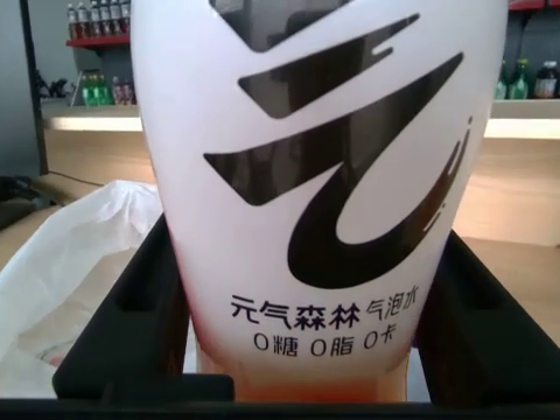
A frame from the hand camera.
* **farther one between the point at (397, 334) and the bottle at (322, 210):** the point at (397, 334)
* **the point at (200, 303) / the bottle at (322, 210) distance:** 3.7 cm
* **depth at the point at (200, 303):** 8.1 cm
